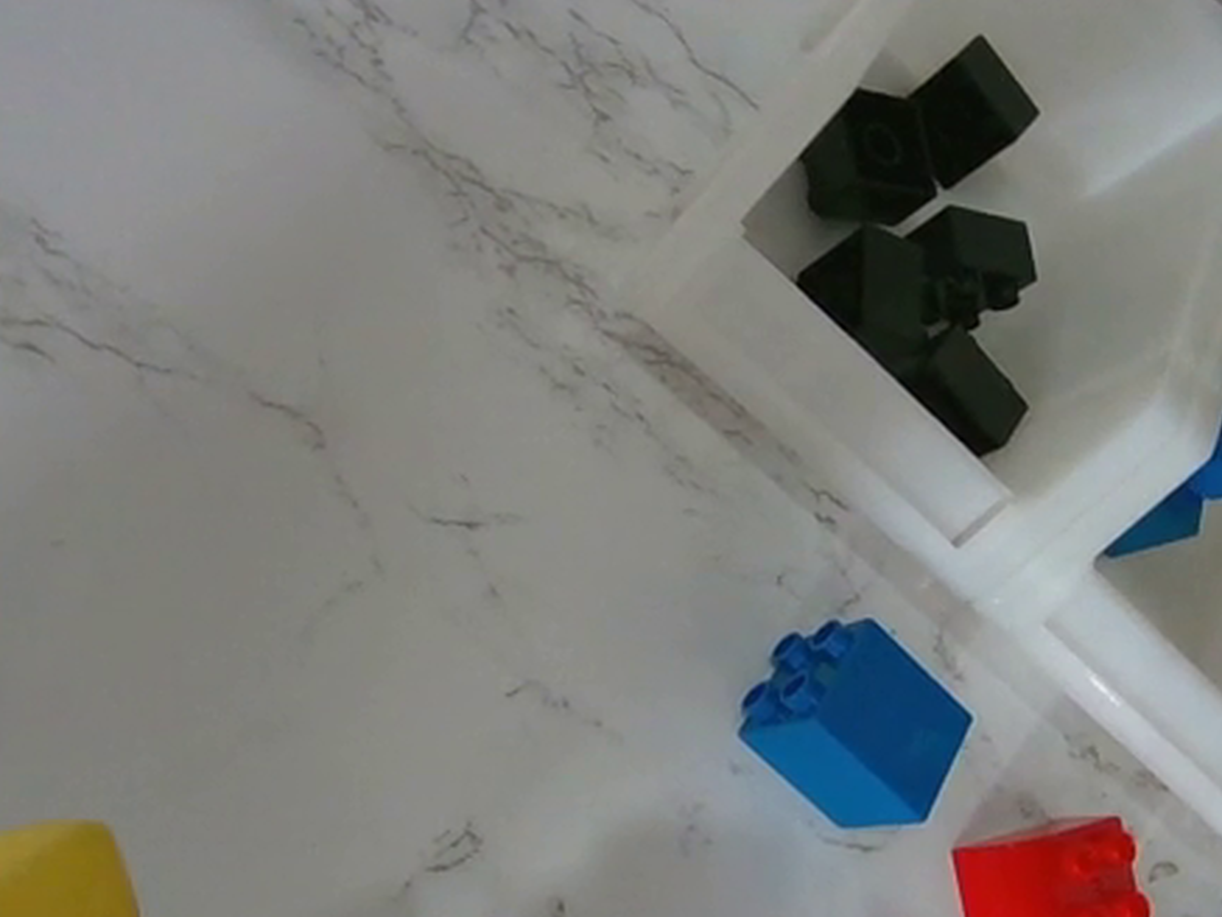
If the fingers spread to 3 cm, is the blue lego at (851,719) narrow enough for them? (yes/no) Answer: No
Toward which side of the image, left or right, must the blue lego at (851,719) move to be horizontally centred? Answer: Left
